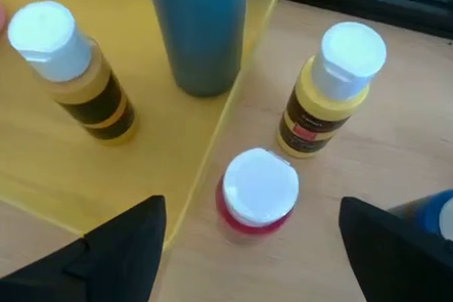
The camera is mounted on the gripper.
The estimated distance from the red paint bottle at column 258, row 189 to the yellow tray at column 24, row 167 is 18 centimetres.
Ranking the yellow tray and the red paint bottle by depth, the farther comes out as the yellow tray.
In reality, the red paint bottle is 3 centimetres wide.
